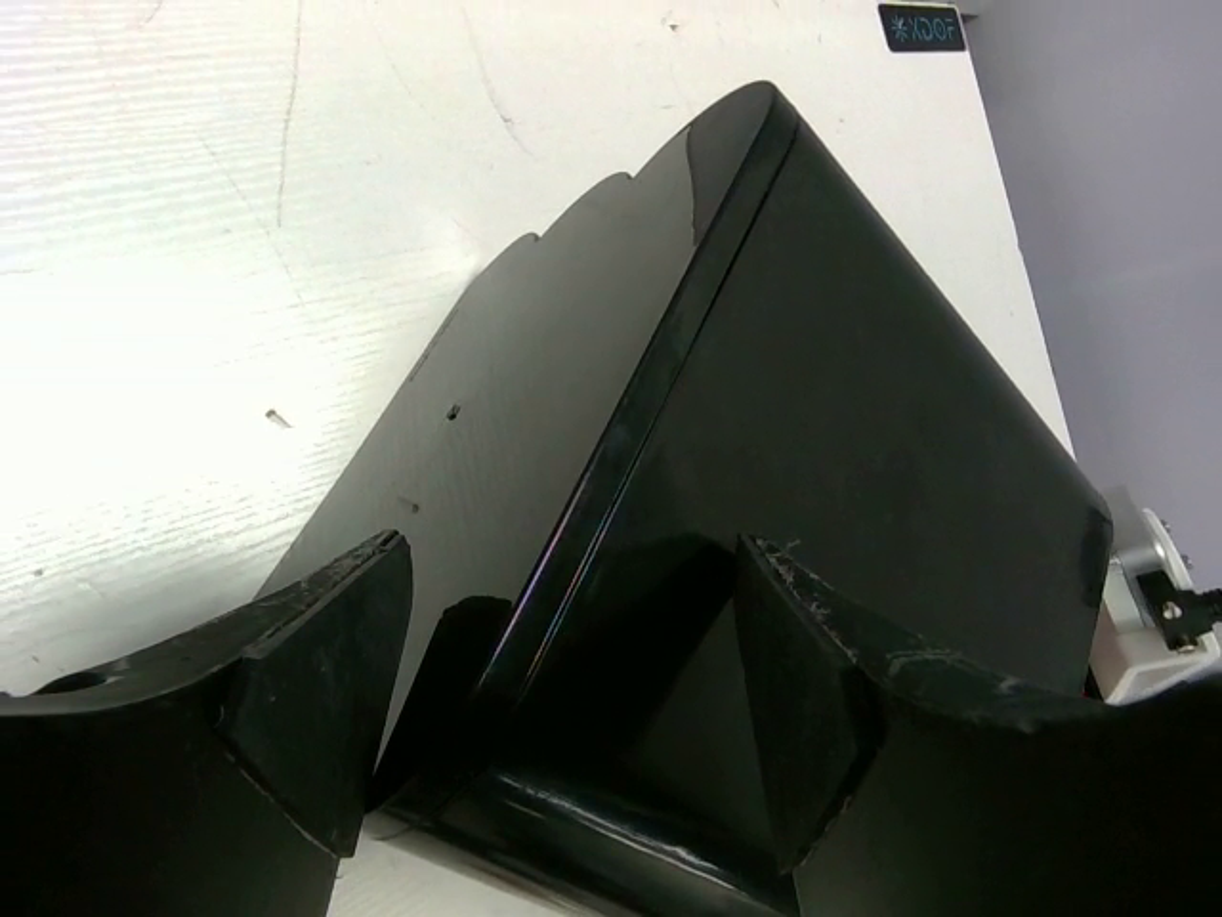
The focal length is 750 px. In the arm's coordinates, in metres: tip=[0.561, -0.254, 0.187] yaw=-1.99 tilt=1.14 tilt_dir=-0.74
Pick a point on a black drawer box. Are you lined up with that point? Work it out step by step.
Black drawer box: pixel (802, 402)
Going straight down, the gripper lands at: (569, 550)
Error right in the image ≈ 0.044 m
Error up in the image ≈ 0.032 m
Image right, in the arm's axes = (cos(yaw), sin(yaw)) = (cos(-1.99), sin(-1.99)) = (-0.407, -0.913)
Image up, in the arm's axes = (-sin(yaw), cos(yaw)) = (0.913, -0.407)
Move = error right * image right + error up * image up = 0.044 * (-0.407, -0.913) + 0.032 * (0.913, -0.407) = (0.011, -0.053) m
New position = tip + move = (0.561, -0.254) + (0.011, -0.053) = (0.572, -0.307) m
Distance to move = sqrt(0.011^2 + (-0.053)^2) = 0.054 m
Lined up (within 0.02 m)? 0.054 >= 0.02, so no
